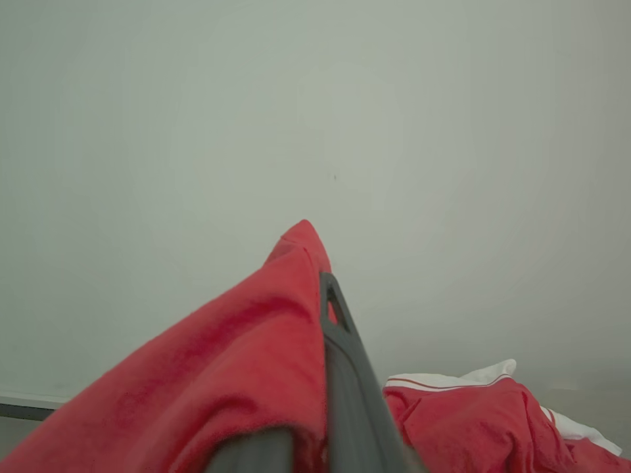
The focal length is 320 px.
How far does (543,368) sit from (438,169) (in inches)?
19.84

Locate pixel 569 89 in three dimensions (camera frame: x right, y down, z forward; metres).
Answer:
(0.419, -0.243, 0.528)

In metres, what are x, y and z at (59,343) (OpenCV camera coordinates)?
(-0.523, 0.218, 0.627)

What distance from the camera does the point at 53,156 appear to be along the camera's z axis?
550 millimetres

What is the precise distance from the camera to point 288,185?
56.7 cm

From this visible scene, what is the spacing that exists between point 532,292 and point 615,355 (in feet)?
0.918

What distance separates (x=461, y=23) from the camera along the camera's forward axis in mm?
510

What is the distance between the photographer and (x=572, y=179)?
563mm

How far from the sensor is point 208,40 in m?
0.515

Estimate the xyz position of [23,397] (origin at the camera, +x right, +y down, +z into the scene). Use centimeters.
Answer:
(-63.8, 35.1, 65.1)

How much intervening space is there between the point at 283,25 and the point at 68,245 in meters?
0.534

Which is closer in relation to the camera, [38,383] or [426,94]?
[426,94]

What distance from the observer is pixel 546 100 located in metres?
0.533

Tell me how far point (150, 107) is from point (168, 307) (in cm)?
35.7

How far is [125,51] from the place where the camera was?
1.696ft

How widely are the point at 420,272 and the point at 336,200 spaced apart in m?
0.211

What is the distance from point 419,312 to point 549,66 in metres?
0.472

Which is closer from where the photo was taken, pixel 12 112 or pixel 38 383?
pixel 12 112

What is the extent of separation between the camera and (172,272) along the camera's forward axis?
0.598 metres

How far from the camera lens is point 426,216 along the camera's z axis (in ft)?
1.906
